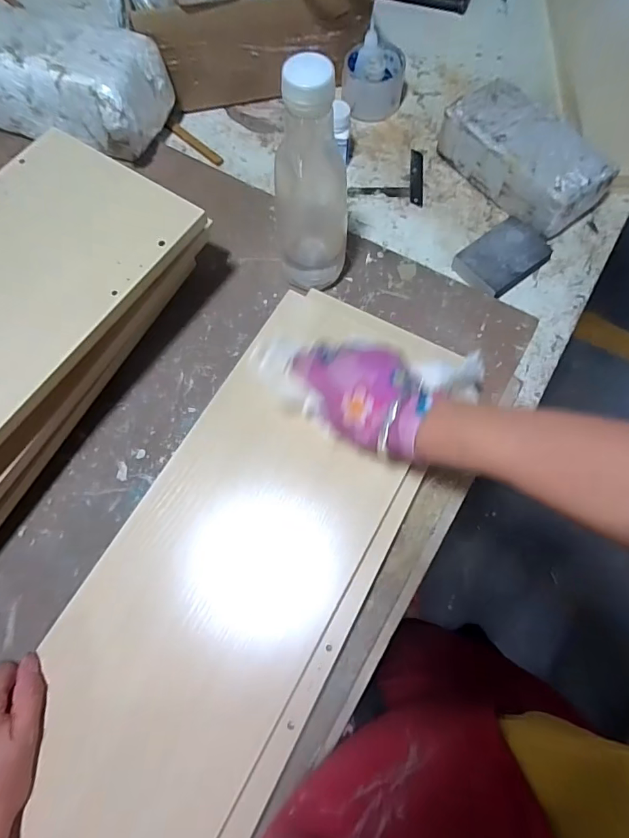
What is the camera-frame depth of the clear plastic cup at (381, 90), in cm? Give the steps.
Opposite edges: (379, 43), (378, 121)
Real size across the view: about 10.9 cm
Apparent size = sqrt((379 - 378)^2 + (121 - 43)^2) = 78 px
Focal length: about 450 px
Distance from the camera = focal length * real size / apparent size = 450 * 10.9 / 78 = 62.9 cm
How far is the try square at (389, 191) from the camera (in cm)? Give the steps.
Opposite edges: (347, 190), (423, 190)
Real size across the view: about 10.5 cm
Apparent size = 423 - 347 = 76 px
Distance from the camera = focal length * real size / apparent size = 450 * 10.5 / 76 = 62.2 cm
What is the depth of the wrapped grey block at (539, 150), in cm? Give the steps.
Opposite edges: (455, 99), (589, 212)
Real size across the view: about 22.1 cm
Apparent size = sqrt((589 - 455)^2 + (212 - 99)^2) = 175 px
Distance from the camera = focal length * real size / apparent size = 450 * 22.1 / 175 = 56.8 cm
